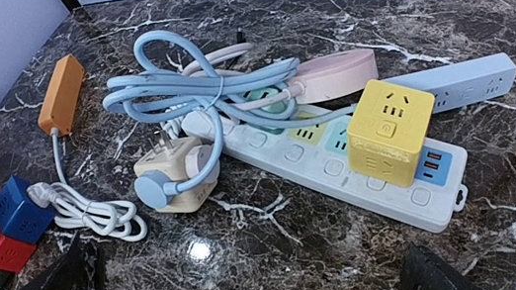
Q1. Answer with one object name: which is closer to the gripper's fingertips, the yellow cube plug or the blue cube @ (23,221)?
Options: the yellow cube plug | the blue cube
A1. the yellow cube plug

Q2. To come in line with the gripper, should the white power strip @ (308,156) be moved right or left in this photo?
Options: left | right
A2. left

Q3. Does the gripper overshoot the white power strip with its fingertips when it advances 3.4 inches in its pointing direction?
Options: No | Yes
A3. No

Q4. To place the blue cube @ (23,221) at the white power strip, would a person move it down or up in the picture?
Options: down | up
A4. up

